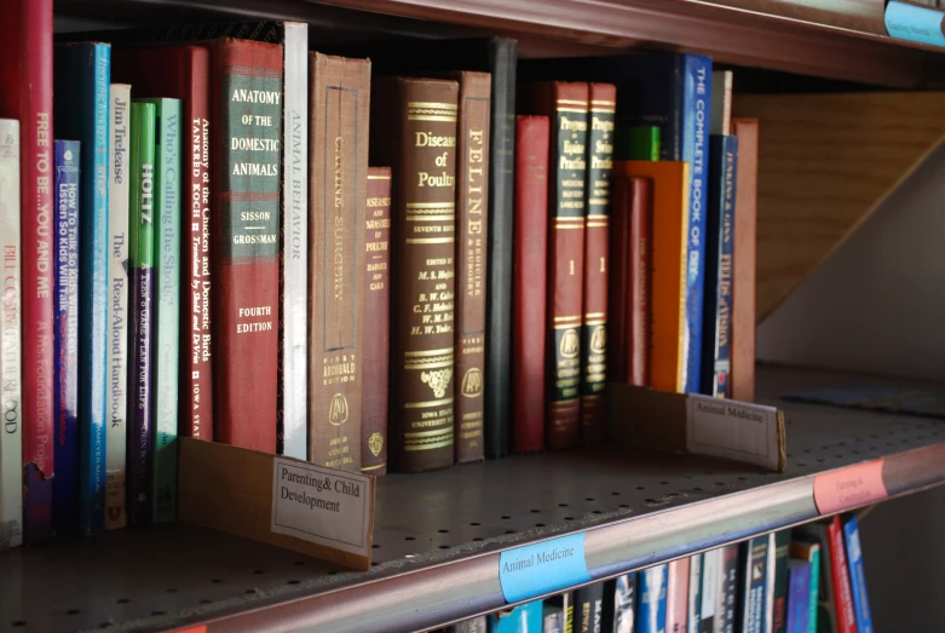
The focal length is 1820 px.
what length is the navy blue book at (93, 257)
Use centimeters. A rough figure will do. I'd say 25 centimeters.
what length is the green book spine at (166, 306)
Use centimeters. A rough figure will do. I'd say 22 centimeters.
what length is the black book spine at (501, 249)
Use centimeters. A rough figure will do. I'd say 26 centimeters.
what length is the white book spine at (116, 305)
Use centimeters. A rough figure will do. I'd say 23 centimeters.
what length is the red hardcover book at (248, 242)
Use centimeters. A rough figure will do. I'd say 22 centimeters.
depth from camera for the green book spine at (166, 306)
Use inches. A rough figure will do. Depth: 38 inches.
